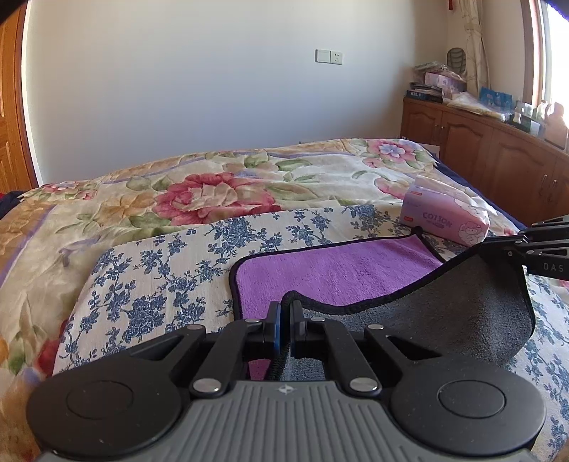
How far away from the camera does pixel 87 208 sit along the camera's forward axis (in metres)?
0.500

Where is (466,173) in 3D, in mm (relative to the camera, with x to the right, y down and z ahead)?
(981, -399, 1171)

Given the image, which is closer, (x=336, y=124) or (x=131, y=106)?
(x=131, y=106)

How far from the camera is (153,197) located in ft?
1.806

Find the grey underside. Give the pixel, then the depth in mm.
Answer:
(445,302), 191 mm

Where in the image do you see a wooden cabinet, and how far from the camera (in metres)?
[480, 142], 1.013 metres

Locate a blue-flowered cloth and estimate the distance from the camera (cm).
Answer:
[149,270], 31.3 cm

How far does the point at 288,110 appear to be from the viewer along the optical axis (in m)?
1.406

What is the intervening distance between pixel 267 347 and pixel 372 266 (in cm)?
25.2

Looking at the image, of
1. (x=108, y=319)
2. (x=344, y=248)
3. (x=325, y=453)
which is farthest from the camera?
(x=344, y=248)

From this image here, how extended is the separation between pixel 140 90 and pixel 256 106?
0.676 meters

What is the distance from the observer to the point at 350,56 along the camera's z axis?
4.202 ft

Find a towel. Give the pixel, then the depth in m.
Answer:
(338, 270), 0.311 m

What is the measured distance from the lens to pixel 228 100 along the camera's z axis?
1.284 metres

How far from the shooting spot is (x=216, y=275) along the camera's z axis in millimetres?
308

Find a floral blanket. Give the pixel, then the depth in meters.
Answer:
(213, 192), 0.568 meters

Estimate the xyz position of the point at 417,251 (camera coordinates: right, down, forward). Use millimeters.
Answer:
(185, 7, 344)

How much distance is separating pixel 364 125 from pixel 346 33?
64.4cm

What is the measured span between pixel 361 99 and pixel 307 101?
0.372 meters

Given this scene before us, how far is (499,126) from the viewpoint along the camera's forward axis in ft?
2.839

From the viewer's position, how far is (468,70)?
108.7 cm

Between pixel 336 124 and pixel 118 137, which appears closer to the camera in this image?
pixel 118 137
